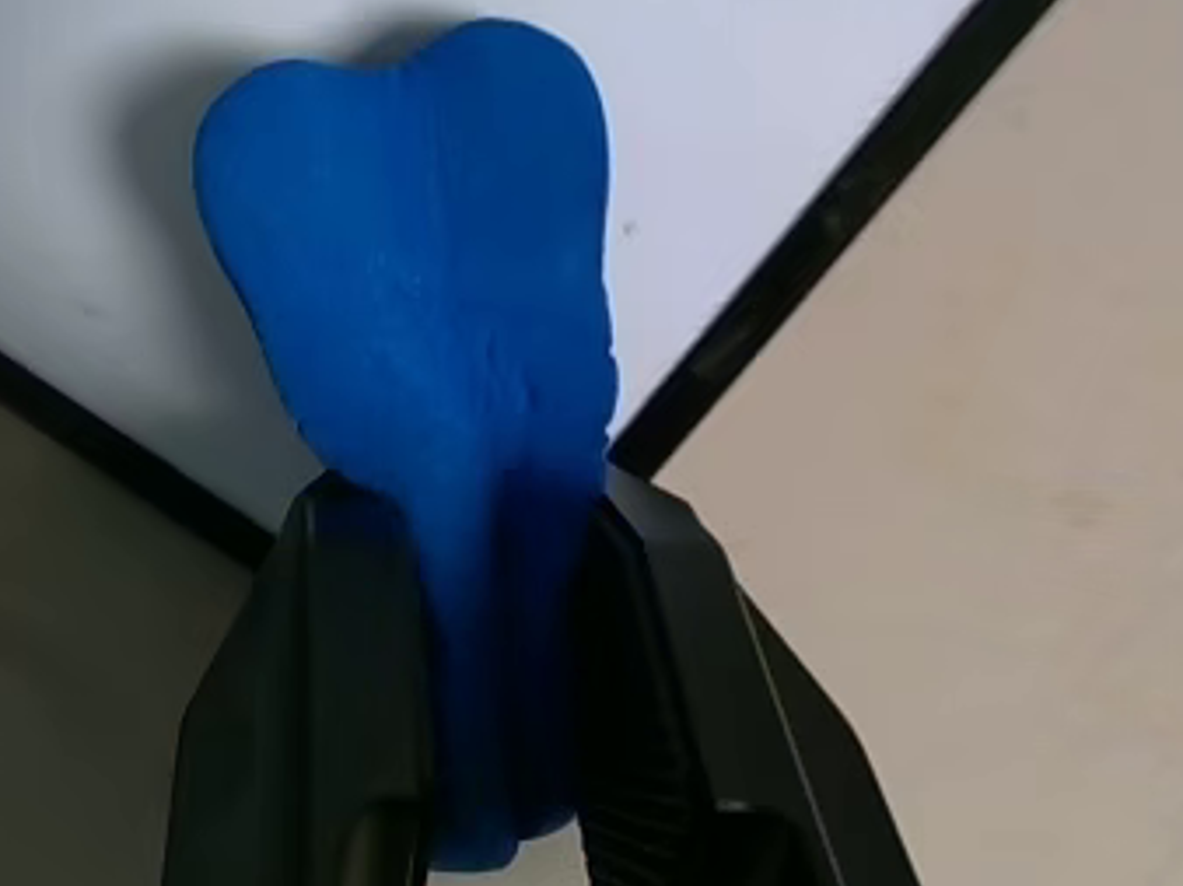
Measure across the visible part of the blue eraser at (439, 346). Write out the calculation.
Actual span: about 6.6 cm
Opposite edges: (383, 70), (540, 832)
Span in pixels = sqrt((540 - 383)^2 + (832 - 70)^2) = 778 px
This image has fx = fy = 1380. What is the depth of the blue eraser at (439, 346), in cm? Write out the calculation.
Distance from the camera = focal length * actual span / span in pixels = 1380 * 6.6 / 778 = 11.7 cm
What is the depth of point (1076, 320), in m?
0.15
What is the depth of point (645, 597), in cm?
10.6
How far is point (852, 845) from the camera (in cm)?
8.5
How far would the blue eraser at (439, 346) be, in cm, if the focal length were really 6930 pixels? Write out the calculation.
Distance from the camera = focal length * actual span / span in pixels = 6930 * 6.6 / 778 = 58.8 cm
